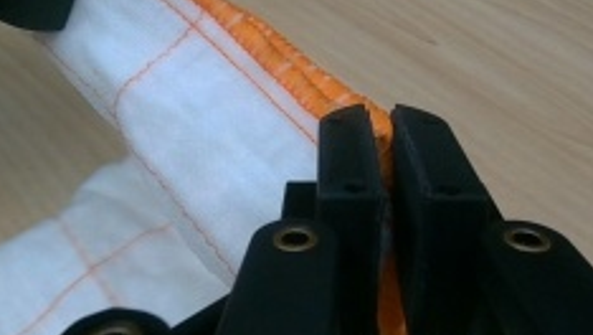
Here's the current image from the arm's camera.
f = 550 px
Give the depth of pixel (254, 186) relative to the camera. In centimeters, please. 11.0 cm.
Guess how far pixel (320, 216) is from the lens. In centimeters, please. 7.5 cm.
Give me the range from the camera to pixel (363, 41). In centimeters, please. 28.3 cm.
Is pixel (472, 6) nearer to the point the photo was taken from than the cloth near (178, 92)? Nope.
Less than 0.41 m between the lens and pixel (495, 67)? Yep.
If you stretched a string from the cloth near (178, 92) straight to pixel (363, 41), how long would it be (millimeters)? 175 mm.
